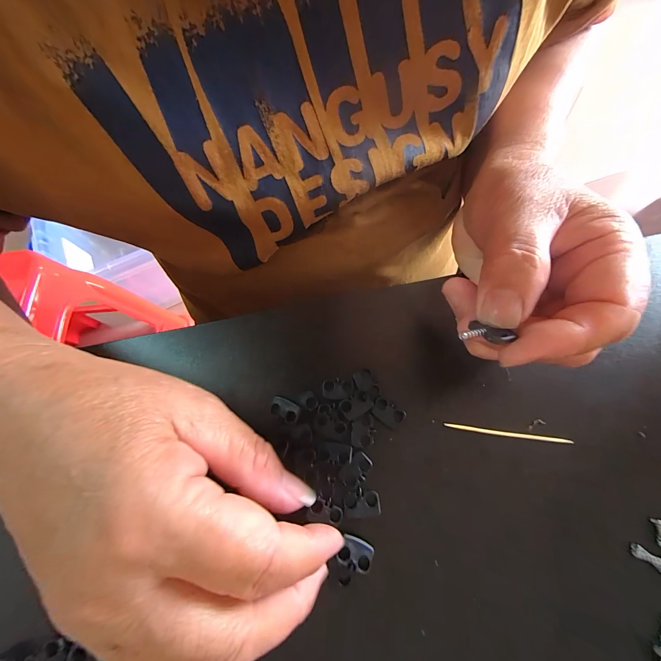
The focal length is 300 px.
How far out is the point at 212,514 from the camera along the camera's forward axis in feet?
0.279

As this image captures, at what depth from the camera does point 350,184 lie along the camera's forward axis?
16.3 centimetres

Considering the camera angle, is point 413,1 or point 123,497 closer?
point 123,497

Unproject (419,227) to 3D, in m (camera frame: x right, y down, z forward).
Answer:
(0.068, -0.078, 0.225)

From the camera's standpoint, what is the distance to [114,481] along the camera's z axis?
0.080 meters

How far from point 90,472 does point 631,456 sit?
0.761 ft

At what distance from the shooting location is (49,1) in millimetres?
109

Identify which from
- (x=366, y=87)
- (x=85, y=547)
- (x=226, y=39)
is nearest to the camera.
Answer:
(x=85, y=547)

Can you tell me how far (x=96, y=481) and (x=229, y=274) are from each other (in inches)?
6.24

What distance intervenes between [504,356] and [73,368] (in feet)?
0.521

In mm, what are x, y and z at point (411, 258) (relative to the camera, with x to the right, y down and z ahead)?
(63, -56, 232)

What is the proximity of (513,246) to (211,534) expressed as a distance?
0.467ft

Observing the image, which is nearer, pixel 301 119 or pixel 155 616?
pixel 155 616

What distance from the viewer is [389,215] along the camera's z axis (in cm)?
21.0

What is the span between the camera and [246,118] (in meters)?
0.145

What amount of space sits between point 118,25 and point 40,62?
3.4cm

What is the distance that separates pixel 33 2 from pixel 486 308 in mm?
205

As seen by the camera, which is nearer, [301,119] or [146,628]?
[146,628]

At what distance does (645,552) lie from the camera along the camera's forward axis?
134mm

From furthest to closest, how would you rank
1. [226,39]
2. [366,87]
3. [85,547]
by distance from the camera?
[366,87]
[226,39]
[85,547]

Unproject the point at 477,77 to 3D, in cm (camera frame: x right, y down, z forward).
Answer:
(7.7, -13.3, 15.5)

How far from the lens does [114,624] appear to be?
0.079 meters

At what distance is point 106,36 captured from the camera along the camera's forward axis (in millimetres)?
119
